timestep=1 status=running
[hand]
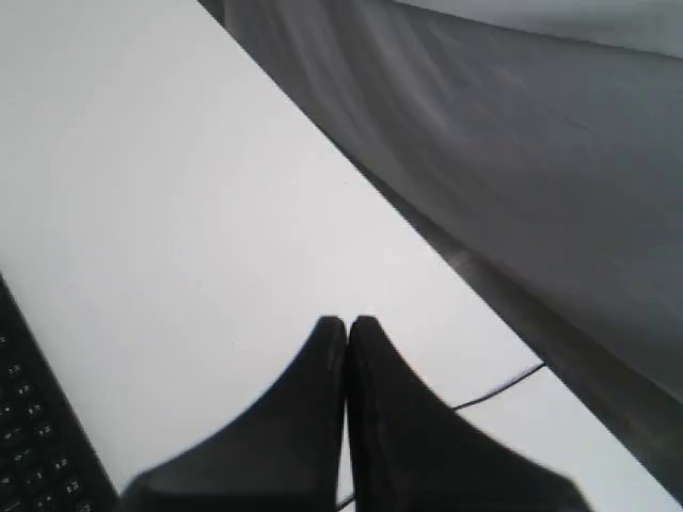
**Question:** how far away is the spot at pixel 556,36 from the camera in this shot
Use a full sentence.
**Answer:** The spot at pixel 556,36 sits 88.5 cm from the camera.

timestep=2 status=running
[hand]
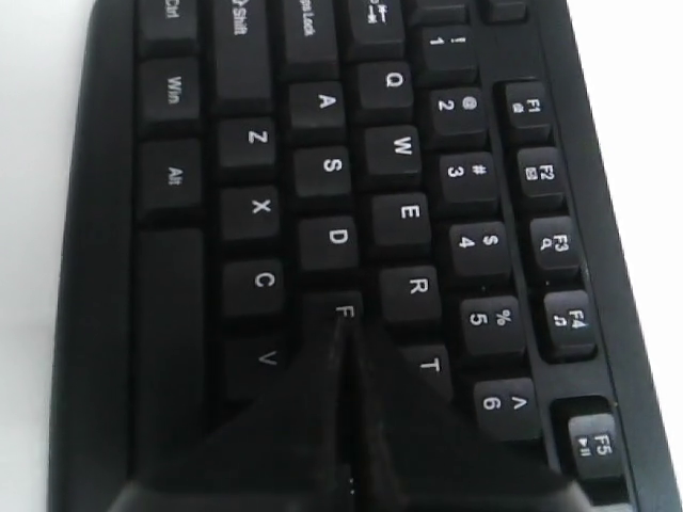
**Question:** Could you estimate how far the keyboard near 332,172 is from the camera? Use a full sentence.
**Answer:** The image puts the keyboard near 332,172 at a depth of 13.5 cm.

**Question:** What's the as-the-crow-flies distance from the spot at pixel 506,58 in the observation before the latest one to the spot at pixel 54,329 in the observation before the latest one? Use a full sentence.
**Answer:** distance from the spot at pixel 506,58 in the observation before the latest one to the spot at pixel 54,329 in the observation before the latest one is roughly 86.6 cm

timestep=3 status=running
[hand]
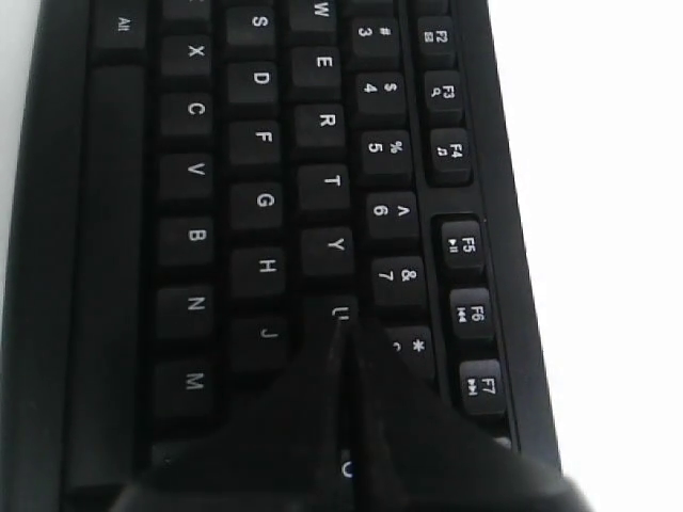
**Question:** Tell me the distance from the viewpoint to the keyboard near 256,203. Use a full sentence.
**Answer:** The depth of the keyboard near 256,203 is 14.6 cm.

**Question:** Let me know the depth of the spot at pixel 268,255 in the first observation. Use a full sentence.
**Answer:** The distance from the camera to the spot at pixel 268,255 in the first observation comes out to 53.3 cm.

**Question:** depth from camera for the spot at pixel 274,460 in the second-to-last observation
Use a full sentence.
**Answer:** The distance from the camera to the spot at pixel 274,460 in the second-to-last observation is 6.1 cm.

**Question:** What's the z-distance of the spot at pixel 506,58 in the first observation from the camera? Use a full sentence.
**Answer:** The estimated depth of the spot at pixel 506,58 in the first observation from the camera is 98.4 cm.

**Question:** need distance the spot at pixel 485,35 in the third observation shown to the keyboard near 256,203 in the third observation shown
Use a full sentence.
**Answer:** The straight-line distance between the spot at pixel 485,35 in the third observation shown and the keyboard near 256,203 in the third observation shown is 9.0 cm.

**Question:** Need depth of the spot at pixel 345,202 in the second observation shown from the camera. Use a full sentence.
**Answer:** The distance from the camera to the spot at pixel 345,202 in the second observation shown is 13.5 cm.

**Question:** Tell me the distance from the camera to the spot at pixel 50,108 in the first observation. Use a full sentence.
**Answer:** Judging by eye, the spot at pixel 50,108 in the first observation is 59.9 cm from the camera.

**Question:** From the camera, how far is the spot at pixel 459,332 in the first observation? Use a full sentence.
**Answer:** The spot at pixel 459,332 in the first observation sits 51.6 cm from the camera.

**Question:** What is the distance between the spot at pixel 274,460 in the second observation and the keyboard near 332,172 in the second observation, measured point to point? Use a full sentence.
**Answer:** The spot at pixel 274,460 in the second observation and the keyboard near 332,172 in the second observation sit about 8.6 cm from each other.

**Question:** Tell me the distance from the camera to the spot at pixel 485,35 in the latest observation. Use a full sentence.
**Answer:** Judging by eye, the spot at pixel 485,35 in the latest observation is 16.7 cm from the camera.

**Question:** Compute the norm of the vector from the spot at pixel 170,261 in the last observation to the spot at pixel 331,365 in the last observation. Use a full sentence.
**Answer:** The actual distance between the spot at pixel 170,261 in the last observation and the spot at pixel 331,365 in the last observation is close to 6.7 cm.

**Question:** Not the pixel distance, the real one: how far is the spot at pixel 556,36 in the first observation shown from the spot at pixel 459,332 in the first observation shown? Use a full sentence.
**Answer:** distance from the spot at pixel 556,36 in the first observation shown to the spot at pixel 459,332 in the first observation shown is roughly 61.4 cm

